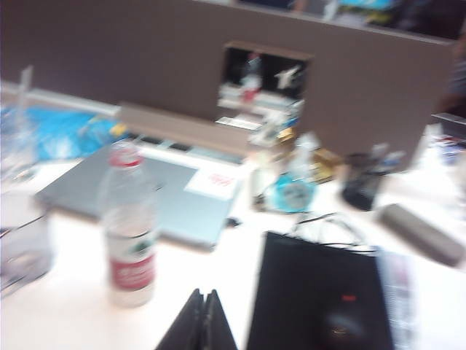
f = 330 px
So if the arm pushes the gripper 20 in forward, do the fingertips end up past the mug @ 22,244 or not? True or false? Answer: True
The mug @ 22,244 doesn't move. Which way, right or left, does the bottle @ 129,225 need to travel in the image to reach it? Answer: Left
